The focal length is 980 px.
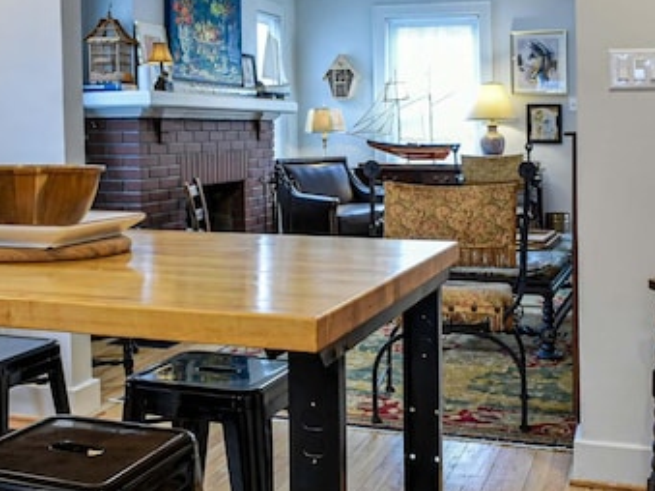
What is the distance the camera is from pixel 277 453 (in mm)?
3349

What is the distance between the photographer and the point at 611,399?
292 centimetres

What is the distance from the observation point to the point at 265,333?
113 centimetres

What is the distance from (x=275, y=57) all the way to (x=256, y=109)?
5.12 feet

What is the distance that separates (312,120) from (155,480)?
24.6 ft

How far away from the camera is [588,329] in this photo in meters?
2.93

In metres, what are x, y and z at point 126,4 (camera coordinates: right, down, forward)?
(-1.22, -1.46, 6.03)

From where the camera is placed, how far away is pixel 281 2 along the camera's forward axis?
8.86 m

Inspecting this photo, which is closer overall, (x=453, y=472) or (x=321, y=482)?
(x=321, y=482)

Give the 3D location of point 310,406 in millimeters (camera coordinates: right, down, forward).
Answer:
(-23, 215, 1295)

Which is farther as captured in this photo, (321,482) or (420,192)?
(420,192)

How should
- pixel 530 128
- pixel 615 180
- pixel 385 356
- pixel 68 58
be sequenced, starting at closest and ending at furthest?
pixel 615 180, pixel 68 58, pixel 385 356, pixel 530 128

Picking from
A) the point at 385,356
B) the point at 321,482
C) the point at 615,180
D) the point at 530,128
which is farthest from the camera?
the point at 530,128

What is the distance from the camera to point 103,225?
171 cm

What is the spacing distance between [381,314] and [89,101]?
14.5 ft

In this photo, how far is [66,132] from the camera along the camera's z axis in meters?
3.56

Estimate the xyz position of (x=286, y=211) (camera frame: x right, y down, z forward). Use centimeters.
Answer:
(-28, -23, 677)

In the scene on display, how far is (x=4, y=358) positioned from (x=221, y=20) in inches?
212

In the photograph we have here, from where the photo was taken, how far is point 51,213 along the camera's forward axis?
1636 millimetres

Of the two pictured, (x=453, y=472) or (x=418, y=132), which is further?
(x=418, y=132)

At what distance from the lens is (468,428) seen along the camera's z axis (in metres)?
3.60

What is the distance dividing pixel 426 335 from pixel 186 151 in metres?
4.41

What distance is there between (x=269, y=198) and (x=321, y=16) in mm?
2438
